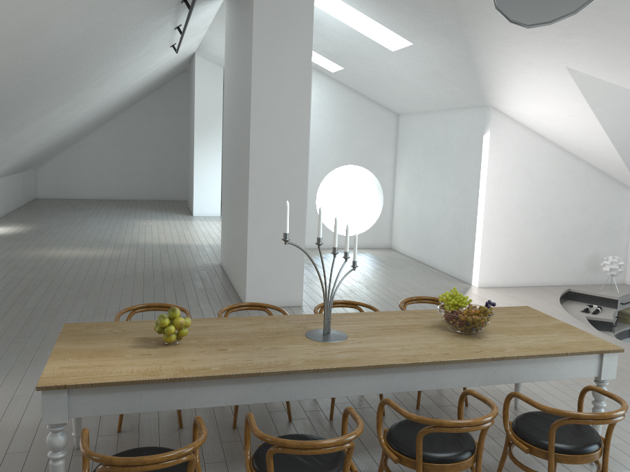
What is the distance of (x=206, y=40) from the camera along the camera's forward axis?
1317 centimetres

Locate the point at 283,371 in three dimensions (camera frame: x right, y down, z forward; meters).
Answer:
(-0.17, 0.71, 3.19)

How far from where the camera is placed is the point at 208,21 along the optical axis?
10.9m

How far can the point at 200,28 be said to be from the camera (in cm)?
1114

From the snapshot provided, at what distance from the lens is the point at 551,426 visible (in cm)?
308

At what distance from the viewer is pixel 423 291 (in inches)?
335

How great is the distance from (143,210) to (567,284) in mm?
11264

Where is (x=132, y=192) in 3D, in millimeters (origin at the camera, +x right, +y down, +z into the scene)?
(-5752, -1378, 19285)

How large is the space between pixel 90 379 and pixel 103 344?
524 millimetres

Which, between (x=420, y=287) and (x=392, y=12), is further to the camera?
(x=420, y=287)

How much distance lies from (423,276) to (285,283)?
291 cm

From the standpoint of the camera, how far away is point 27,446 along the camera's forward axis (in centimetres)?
391

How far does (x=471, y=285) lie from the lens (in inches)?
355

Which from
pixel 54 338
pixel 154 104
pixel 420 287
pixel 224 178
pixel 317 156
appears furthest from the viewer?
pixel 154 104

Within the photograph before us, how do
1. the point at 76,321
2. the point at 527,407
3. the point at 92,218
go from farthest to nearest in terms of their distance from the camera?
the point at 92,218
the point at 76,321
the point at 527,407

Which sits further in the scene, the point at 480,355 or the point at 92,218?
the point at 92,218

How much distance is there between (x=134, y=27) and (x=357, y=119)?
541 centimetres

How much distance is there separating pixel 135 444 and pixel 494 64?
5.48m

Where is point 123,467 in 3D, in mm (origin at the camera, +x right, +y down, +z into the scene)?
(-749, 904, 2400)

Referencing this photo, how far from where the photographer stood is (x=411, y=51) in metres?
7.81

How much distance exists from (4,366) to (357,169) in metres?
14.6

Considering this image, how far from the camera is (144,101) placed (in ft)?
62.2
